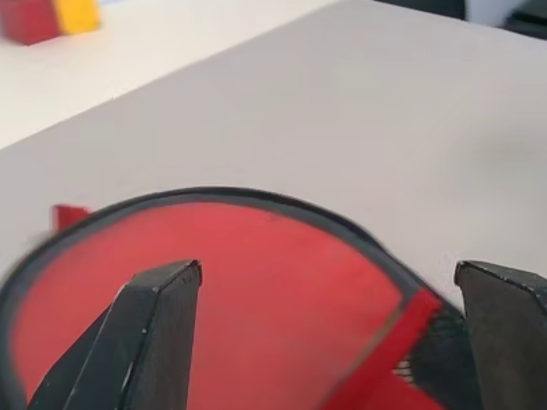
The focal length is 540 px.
Q: Tell me how far into the scene point x=358, y=261 sits, measured from the camera.
(A) 3 in
(B) 17 in
(C) 10 in
(D) 6 in
A: C
Q: Give me the range from the camera to point x=253, y=50.
(A) 19 in
(B) 33 in
(C) 57 in
A: A
Q: Determine the additional camera distance of point x=37, y=140 over point x=391, y=248.
(A) 2 in
(B) 3 in
A: B
